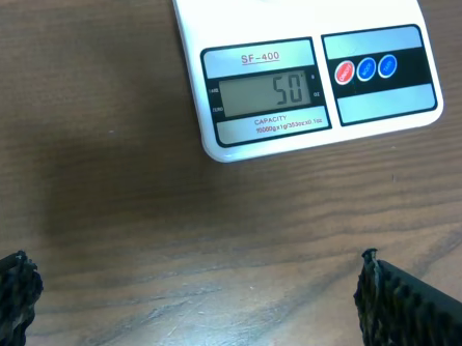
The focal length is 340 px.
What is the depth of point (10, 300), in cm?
8.2
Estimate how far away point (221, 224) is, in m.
0.186
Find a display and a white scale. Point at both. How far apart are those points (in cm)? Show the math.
Display: pixel (275, 91), depth ~ 18.9 cm
White scale: pixel (313, 66), depth ~ 19.4 cm
Offset in the image plane ~ 2.8 cm
Depth offset = 19.4 - 18.9 = 0.5 cm
Distance = sqrt(offset in the image plane**2 + depth offset**2) = sqrt(2.8**2 + 0.5**2) = 2.8 cm
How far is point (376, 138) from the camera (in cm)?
21.0
